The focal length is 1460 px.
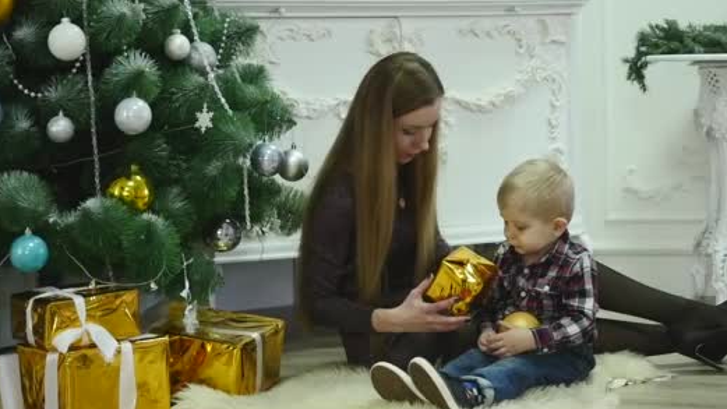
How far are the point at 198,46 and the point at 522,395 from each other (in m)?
0.98

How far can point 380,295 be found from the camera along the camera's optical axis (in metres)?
3.12

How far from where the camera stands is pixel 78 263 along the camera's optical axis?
2863mm

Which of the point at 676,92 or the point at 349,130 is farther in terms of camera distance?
the point at 676,92

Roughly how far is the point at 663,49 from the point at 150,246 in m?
1.82

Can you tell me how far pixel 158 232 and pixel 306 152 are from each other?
2.99ft

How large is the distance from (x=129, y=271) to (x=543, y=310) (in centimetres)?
84

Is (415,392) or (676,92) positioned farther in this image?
(676,92)

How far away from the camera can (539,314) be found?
2983mm

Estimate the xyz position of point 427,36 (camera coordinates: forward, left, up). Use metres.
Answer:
(3.81, -0.17, 0.44)

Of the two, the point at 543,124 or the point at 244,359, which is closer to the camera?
the point at 244,359

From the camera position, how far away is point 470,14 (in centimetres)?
386

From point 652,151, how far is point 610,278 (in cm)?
131

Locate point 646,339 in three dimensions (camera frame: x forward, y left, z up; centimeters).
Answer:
(329, -64, -31)

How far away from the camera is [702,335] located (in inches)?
126

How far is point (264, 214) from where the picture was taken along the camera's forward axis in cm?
324

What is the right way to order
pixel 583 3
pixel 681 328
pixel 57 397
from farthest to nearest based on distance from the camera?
pixel 583 3
pixel 681 328
pixel 57 397

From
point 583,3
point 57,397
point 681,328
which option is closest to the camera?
point 57,397

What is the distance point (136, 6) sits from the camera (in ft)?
9.58

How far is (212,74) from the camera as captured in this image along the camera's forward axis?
120 inches

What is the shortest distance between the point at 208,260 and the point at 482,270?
22.8 inches

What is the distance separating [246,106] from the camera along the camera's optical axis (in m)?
3.14

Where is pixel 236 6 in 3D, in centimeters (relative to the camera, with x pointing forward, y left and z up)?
(355, 31, 48)
